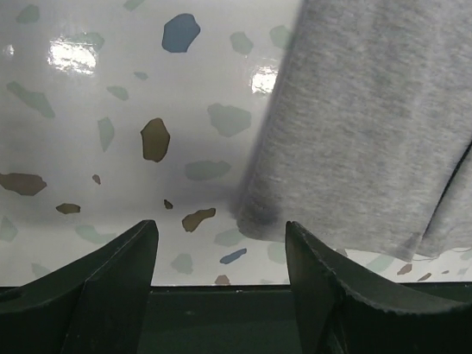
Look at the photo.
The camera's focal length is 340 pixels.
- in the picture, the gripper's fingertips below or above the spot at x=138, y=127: below
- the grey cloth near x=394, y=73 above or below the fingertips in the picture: above
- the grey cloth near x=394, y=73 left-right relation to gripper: right
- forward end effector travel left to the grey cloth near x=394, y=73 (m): 0.049
